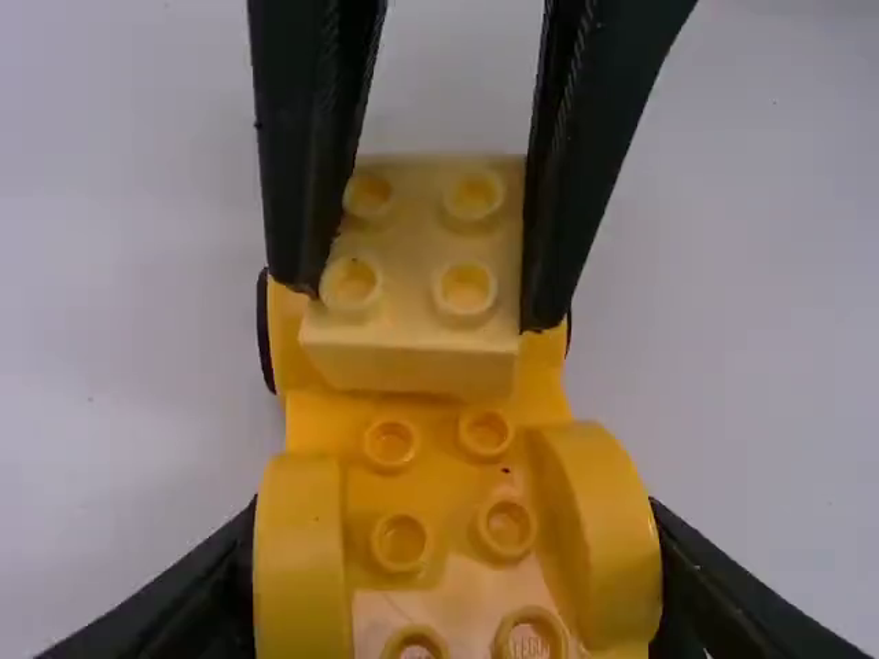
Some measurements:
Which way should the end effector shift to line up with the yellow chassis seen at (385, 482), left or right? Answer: Easy: left.
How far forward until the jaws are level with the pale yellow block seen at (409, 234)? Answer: 1.2 centimetres ahead.
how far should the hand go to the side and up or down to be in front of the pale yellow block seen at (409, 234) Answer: About 0.7 centimetres to the left and 5.0 centimetres up.
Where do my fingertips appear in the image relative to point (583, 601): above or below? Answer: In the image, the fingertips are above point (583, 601).
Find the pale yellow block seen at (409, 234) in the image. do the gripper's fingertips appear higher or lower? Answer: In the image, the gripper's fingertips appear lower than the pale yellow block seen at (409, 234).
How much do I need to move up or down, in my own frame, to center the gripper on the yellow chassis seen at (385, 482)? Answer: Should be 1.5 centimetres up.
